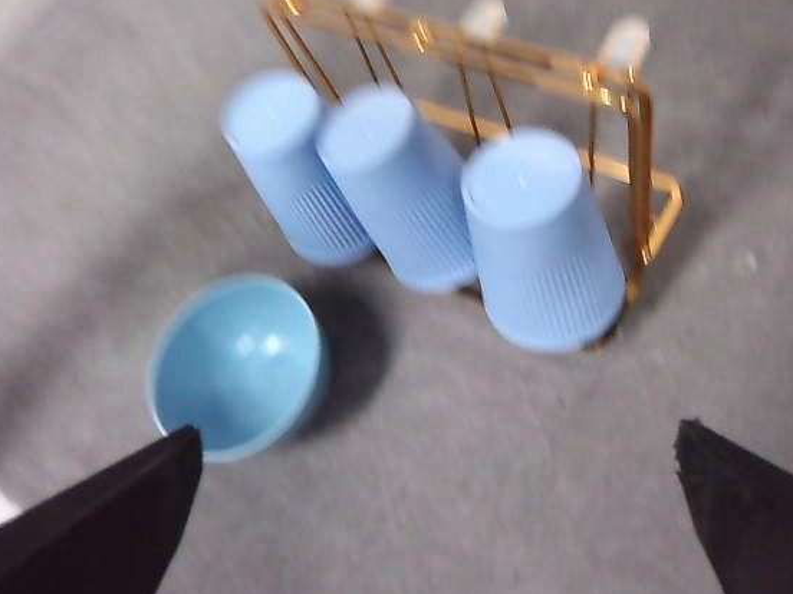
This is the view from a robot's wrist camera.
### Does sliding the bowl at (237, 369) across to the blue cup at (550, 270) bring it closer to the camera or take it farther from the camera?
Closer

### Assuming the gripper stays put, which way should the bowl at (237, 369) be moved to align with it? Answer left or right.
Right

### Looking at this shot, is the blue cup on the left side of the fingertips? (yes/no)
No

